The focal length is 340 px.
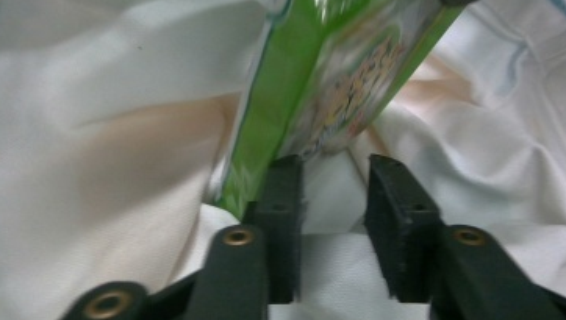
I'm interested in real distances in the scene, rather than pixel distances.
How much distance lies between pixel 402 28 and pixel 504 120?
121 mm

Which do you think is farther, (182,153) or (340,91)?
(182,153)

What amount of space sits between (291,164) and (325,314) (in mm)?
78

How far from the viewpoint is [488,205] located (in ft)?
0.527

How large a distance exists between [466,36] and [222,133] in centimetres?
15.2

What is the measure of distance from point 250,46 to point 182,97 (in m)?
0.033

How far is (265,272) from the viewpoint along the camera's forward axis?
6.3 cm

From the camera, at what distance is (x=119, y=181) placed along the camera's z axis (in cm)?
14.0

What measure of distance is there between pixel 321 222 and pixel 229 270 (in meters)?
0.127

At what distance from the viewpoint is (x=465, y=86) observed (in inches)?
8.08

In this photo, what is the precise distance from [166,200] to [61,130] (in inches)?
1.82

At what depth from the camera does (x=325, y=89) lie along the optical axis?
8.9 cm

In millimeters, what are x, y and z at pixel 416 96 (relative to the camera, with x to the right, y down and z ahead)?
(89, -43, 222)

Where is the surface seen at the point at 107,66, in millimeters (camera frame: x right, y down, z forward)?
(-61, -33, 122)

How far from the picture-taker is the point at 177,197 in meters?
0.149

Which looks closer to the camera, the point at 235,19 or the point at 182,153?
the point at 235,19

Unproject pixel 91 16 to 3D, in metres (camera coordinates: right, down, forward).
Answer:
(-0.065, -0.049, 0.120)

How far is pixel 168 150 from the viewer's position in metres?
0.149

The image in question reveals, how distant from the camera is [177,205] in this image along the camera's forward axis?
0.148 meters

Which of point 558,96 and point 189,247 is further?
point 558,96

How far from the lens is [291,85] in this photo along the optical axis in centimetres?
8.0

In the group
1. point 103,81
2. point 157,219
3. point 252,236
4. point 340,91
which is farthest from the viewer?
point 157,219

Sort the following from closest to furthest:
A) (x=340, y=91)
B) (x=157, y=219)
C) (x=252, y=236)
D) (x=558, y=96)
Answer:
1. (x=252, y=236)
2. (x=340, y=91)
3. (x=157, y=219)
4. (x=558, y=96)
